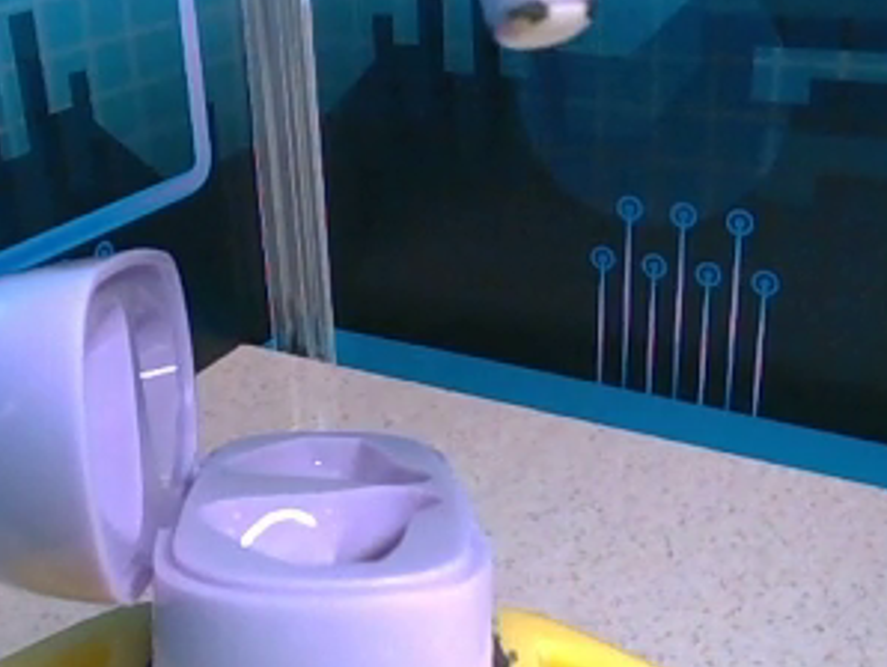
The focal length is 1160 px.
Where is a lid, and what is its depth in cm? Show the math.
Position in the image: (46, 418)
Endpoints: (43, 269), (43, 591)
Apparent size = 591 − 269 = 322 px
Real size ≈ 2.4 cm
Depth = focal length × real size / apparent size = 1160 × 2.4 / 322 = 8.6 cm
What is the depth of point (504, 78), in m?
0.808
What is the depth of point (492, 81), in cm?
81.3
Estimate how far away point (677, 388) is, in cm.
80.9
